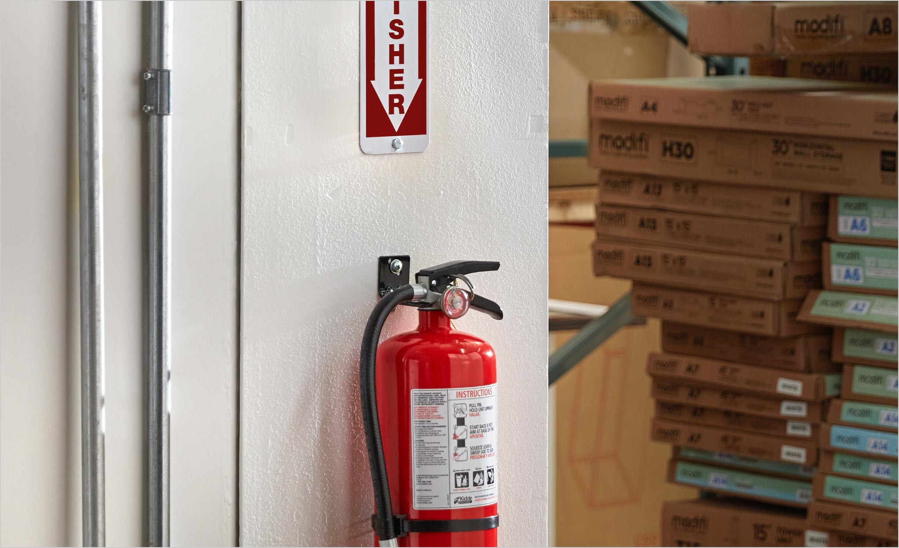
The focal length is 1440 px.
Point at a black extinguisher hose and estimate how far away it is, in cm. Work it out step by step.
Location: (371, 411)
Edges: (379, 538), (384, 296)
Size in the image = sqrt((384 - 379)^2 + (538 - 296)^2) = 242 px
Actual size ≈ 26.0 cm
Depth = focal length * actual size / size in the image = 1440 * 26.0 / 242 = 154.7 cm
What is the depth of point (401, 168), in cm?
161.4
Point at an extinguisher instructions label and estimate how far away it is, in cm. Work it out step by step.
Location: (454, 447)
Edges: (451, 507), (457, 388)
Size in the image = sqrt((457 - 451)^2 + (507 - 388)^2) = 119 px
Actual size ≈ 12.9 cm
Depth = focal length * actual size / size in the image = 1440 * 12.9 / 119 = 156.1 cm
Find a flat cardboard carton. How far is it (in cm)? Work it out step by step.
Location: (714, 198)
Edges: (599, 186), (825, 211)
Size in the image = sqrt((825 - 599)^2 + (211 - 186)^2) = 227 px
Actual size ≈ 41.8 cm
Depth = focal length * actual size / size in the image = 1440 * 41.8 / 227 = 265.2 cm
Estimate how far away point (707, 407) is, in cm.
276.9
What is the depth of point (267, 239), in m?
1.542
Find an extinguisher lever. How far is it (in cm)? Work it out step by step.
Location: (455, 269)
Edges: (415, 276), (499, 263)
Size in the image = sqrt((499 - 415)^2 + (276 - 263)^2) = 85 px
Actual size ≈ 9.3 cm
Depth = focal length * actual size / size in the image = 1440 * 9.3 / 85 = 157.6 cm
